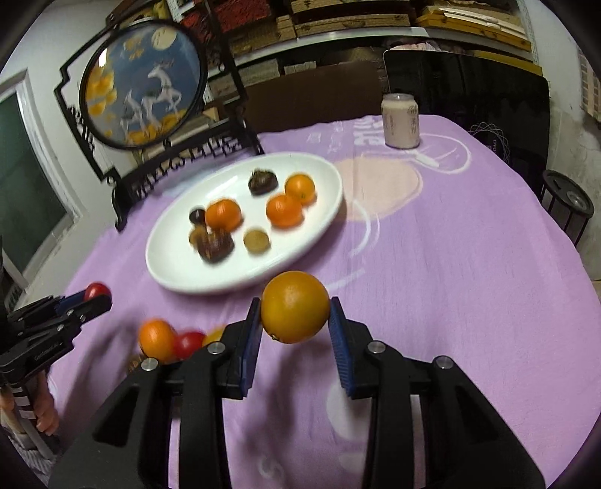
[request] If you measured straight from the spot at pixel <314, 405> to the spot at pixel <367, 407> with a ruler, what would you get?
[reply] 1.3 in
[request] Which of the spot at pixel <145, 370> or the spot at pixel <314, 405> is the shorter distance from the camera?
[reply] the spot at pixel <145, 370>
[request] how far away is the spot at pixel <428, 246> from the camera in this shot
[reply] 7.3 in
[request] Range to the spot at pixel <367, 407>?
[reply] 4.4 in
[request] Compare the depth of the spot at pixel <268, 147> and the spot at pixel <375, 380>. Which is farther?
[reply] the spot at pixel <268, 147>
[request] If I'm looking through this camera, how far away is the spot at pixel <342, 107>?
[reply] 36.3 in
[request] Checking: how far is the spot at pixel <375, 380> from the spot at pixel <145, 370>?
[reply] 3.1 in
